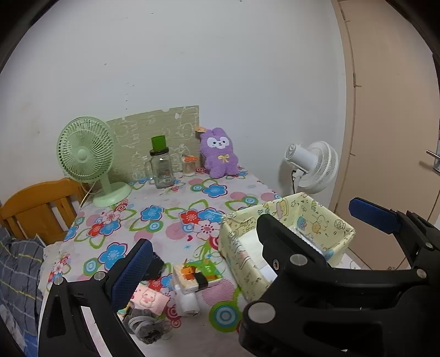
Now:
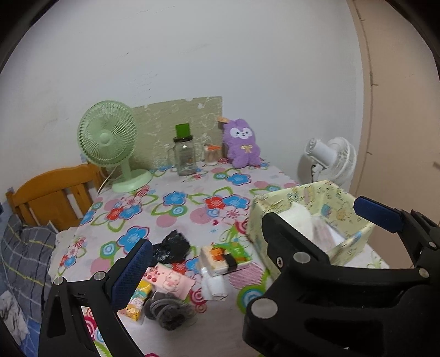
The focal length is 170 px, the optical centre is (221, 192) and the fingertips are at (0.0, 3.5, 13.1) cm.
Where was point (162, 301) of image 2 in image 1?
[138, 318]
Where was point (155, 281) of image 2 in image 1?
[133, 298]
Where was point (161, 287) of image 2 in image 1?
[138, 303]
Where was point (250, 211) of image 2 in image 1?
[220, 229]
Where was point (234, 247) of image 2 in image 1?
[205, 265]
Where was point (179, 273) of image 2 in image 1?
[154, 290]
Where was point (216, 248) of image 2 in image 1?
[188, 266]
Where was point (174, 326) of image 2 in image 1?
[151, 341]
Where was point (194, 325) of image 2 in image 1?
[170, 339]
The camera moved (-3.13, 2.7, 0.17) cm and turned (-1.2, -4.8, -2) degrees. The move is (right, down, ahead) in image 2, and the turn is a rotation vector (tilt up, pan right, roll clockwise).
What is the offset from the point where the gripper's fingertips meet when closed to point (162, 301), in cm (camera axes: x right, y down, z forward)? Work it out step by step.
In image 1: (138, 318)
Lens distortion: too large to triangulate
Estimated depth: about 18.2 cm
Right of the camera: about -8.0 cm
Down from the camera: about 14.6 cm
From the fingertips = (right, down, depth) - fingertips = (-8.0, 14.6, 18.2) - (0.0, 3.5, 13.1) = (-8.0, 11.1, 5.1) cm
Would closing now pinch that exact spot? no
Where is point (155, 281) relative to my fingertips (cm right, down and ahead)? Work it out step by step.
In image 1: (133, 298)
Lens distortion: too large to triangulate
Estimated depth: about 23.9 cm
Right of the camera: about -11.1 cm
Down from the camera: about 14.9 cm
From the fingertips = (right, down, depth) - fingertips = (-11.1, 14.9, 23.9) - (0.0, 3.5, 13.1) = (-11.1, 11.4, 10.8) cm
Would closing now pinch that exact spot? no
